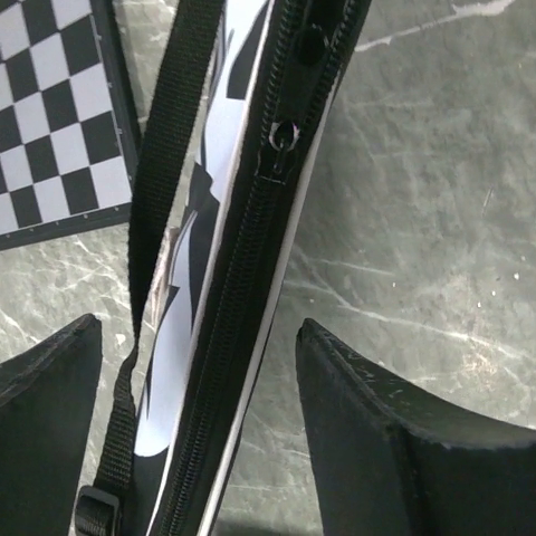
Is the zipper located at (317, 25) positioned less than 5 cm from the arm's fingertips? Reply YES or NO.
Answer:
NO
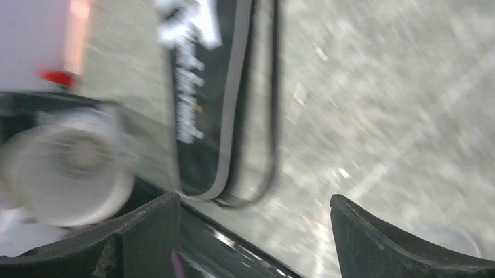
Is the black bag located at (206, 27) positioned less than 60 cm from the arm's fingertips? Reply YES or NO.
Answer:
YES
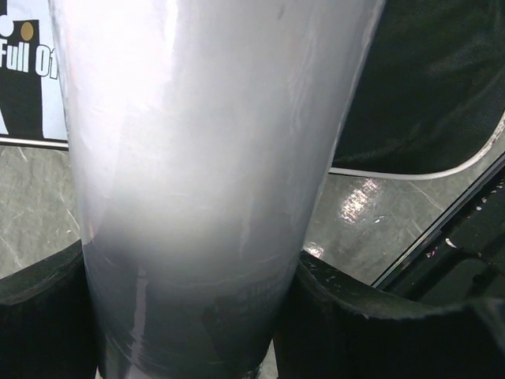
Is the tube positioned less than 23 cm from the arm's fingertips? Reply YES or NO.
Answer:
YES
